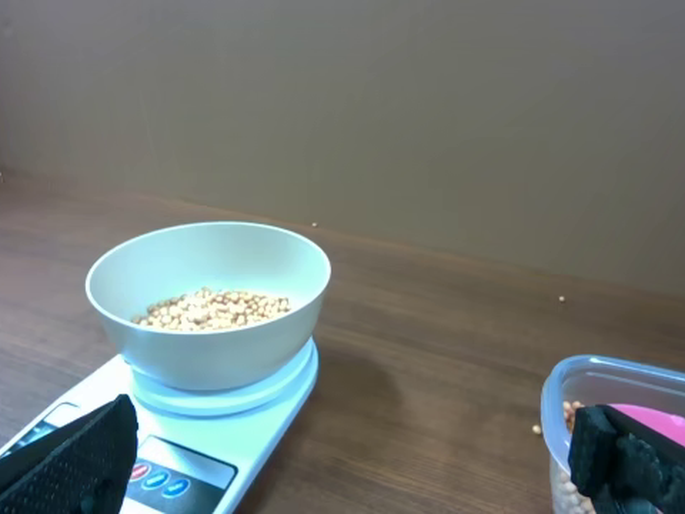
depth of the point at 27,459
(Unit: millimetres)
I'd estimate 68 mm.

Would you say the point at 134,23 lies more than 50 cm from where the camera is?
Yes.

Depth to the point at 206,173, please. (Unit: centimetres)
Approximately 72.5 cm.

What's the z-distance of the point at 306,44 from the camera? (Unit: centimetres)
Depth: 59.1 cm.

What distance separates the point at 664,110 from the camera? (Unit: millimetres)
Roughly 479 mm.

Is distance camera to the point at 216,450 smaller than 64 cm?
Yes.

